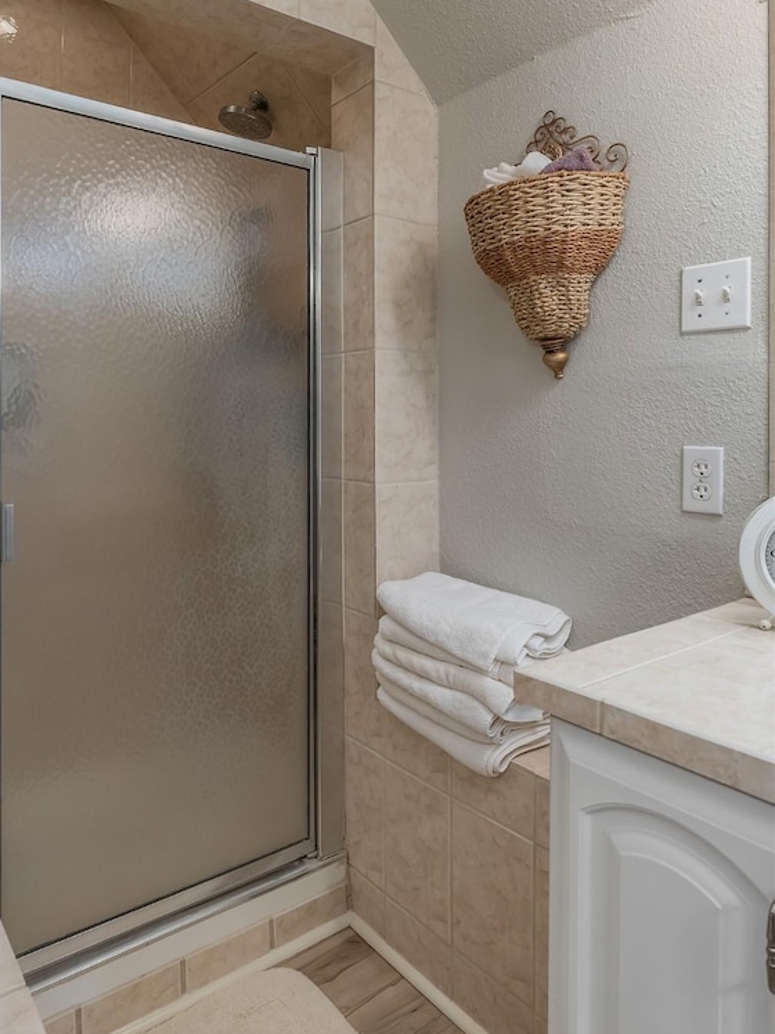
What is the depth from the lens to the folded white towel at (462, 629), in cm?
139.8
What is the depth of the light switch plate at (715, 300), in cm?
119.0
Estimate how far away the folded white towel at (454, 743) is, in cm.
135.9
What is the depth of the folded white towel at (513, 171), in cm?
133.2
